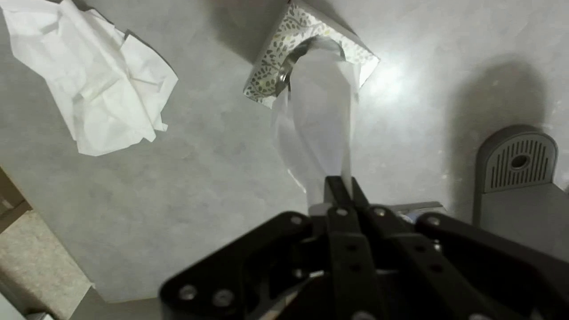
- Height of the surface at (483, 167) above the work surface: 2 cm
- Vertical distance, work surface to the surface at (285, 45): 14 cm
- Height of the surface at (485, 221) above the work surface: 4 cm
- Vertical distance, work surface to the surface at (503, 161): 3 cm
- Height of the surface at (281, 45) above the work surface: 14 cm
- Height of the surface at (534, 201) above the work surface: 6 cm
